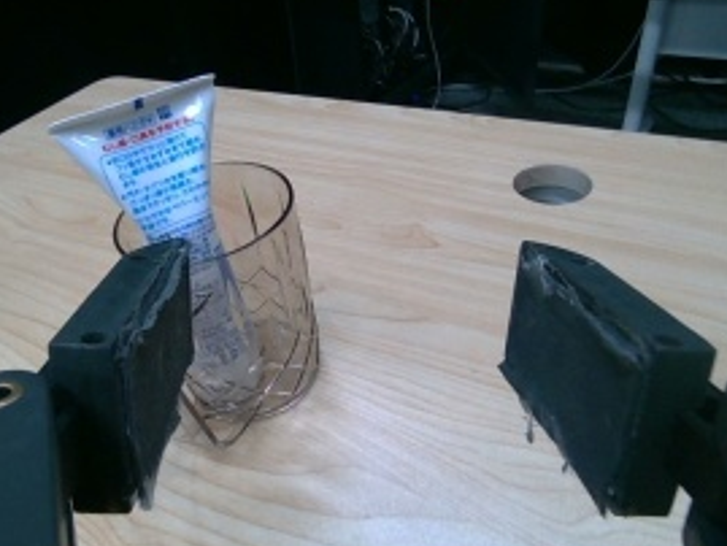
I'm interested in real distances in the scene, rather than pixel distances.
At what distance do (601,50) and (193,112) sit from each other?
1952 mm

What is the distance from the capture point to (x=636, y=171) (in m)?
0.408

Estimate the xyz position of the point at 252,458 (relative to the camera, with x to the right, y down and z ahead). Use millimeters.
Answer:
(-50, 84, 263)

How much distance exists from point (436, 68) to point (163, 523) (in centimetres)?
192.2

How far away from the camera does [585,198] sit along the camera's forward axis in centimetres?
39.0

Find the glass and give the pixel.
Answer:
[266,304]

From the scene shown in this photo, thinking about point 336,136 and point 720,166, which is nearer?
point 720,166

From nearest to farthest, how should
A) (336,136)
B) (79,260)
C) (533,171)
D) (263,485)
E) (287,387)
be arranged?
1. (263,485)
2. (287,387)
3. (79,260)
4. (533,171)
5. (336,136)

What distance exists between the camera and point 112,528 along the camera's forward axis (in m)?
0.242

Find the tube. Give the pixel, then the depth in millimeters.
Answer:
[158, 174], 210 millimeters

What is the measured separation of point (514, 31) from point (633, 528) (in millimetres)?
1569

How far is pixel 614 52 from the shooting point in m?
1.840

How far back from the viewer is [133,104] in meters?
0.200

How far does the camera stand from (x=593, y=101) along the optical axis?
6.077ft

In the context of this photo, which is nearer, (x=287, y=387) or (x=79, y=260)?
(x=287, y=387)

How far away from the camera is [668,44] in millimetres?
1490

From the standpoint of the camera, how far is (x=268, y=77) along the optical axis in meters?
1.501

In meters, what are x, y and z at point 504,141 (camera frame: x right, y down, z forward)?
(0.105, -0.100, 0.457)

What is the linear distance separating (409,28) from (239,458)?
6.034 feet
